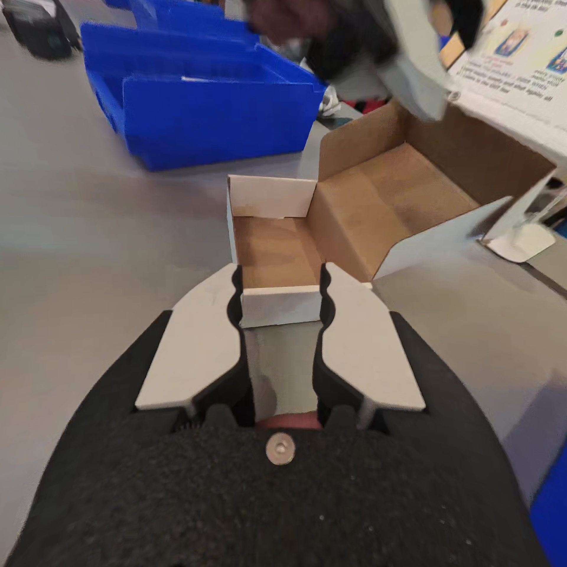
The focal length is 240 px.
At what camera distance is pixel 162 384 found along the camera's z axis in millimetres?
65

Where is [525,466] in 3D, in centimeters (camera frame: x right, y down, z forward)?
(18.2, 13.8, 17.9)

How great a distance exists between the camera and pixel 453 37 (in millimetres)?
327

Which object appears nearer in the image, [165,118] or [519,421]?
[519,421]

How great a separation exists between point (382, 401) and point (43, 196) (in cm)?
36.9

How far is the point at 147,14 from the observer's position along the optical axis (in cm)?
58.6

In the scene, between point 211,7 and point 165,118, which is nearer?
point 165,118

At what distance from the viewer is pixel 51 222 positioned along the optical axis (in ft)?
0.786

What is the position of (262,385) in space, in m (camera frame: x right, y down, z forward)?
(-0.016, 0.078, 0.183)

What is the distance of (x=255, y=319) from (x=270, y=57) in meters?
0.495

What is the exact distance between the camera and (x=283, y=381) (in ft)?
0.615

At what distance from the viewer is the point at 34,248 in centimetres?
21.8

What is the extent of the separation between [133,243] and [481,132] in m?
0.312

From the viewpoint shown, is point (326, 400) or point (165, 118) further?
point (165, 118)

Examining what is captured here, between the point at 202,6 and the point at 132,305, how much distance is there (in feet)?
3.317

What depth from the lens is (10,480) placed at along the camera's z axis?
13.0 cm

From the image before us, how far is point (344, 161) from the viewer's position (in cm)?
25.6
